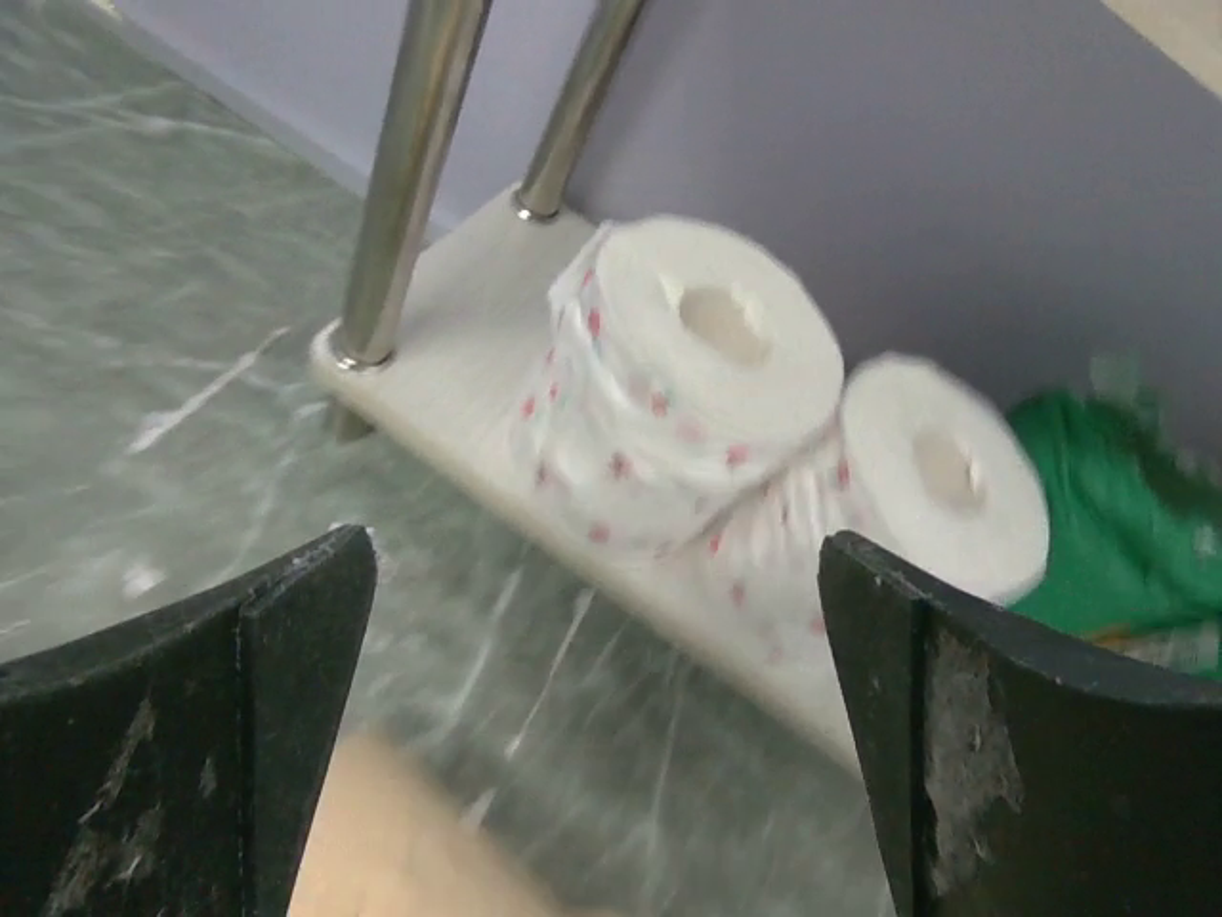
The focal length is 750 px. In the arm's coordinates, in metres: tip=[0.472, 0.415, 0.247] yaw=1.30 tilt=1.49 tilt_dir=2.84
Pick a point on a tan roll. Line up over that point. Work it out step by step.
Tan roll: pixel (392, 851)
Where the gripper would land: (406, 771)
Gap right in the image ≈ -0.013 m
Gap up in the image ≈ -0.042 m
Image right, in the arm's axes = (cos(yaw), sin(yaw)) = (cos(1.30), sin(1.30)) = (0.267, 0.964)
Image up, in the arm's axes = (-sin(yaw), cos(yaw)) = (-0.964, 0.267)
Move = gap right × image right + gap up × image up = -0.013 × (0.267, 0.964) + (-0.042) × (-0.964, 0.267) = (0.037, -0.024) m
Target = tip + move = (0.472, 0.415) + (0.037, -0.024) = (0.509, 0.391) m
Length of the move = √(0.037² + (-0.024)²) = 0.044 m
Lined up before moving (within 0.02 m)? 0.044 ≥ 0.02, so no
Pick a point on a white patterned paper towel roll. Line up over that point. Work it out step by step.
White patterned paper towel roll: pixel (694, 367)
Where the gripper would land: (406, 771)
Gap right in the image ≈ 0.053 m
Gap up in the image ≈ 0.107 m
Image right, in the arm's axes = (cos(yaw), sin(yaw)) = (cos(1.30), sin(1.30)) = (0.267, 0.964)
Image up, in the arm's axes = (-sin(yaw), cos(yaw)) = (-0.964, 0.267)
Move = gap right × image right + gap up × image up = 0.053 × (0.267, 0.964) + 0.107 × (-0.964, 0.267) = (-0.089, 0.080) m
Target = tip + move = (0.472, 0.415) + (-0.089, 0.080) = (0.383, 0.495) m
Length of the move = √((-0.089)² + 0.080²) = 0.120 m
Lined up before moving (within 0.02 m)? 0.120 ≥ 0.02, so no
